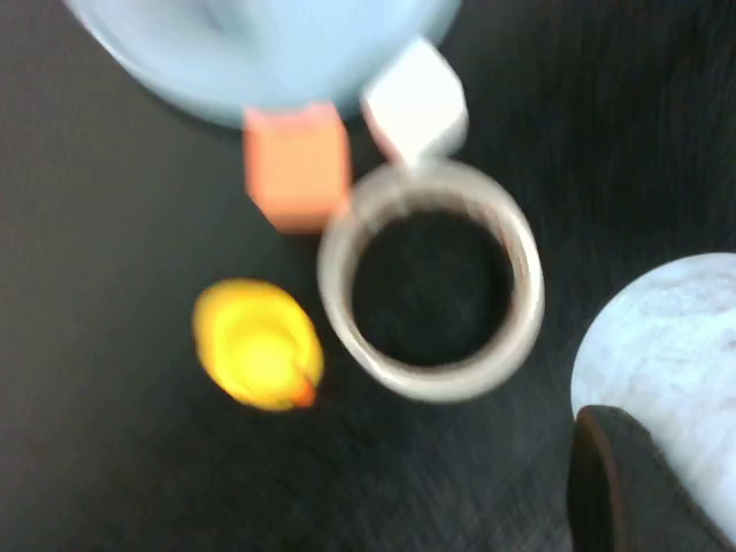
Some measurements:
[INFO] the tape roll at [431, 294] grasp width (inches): 3.8
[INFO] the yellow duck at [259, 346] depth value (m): 0.297
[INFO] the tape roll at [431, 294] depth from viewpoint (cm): 32.0
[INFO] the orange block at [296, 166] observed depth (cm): 30.0
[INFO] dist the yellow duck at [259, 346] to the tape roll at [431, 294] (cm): 8.1
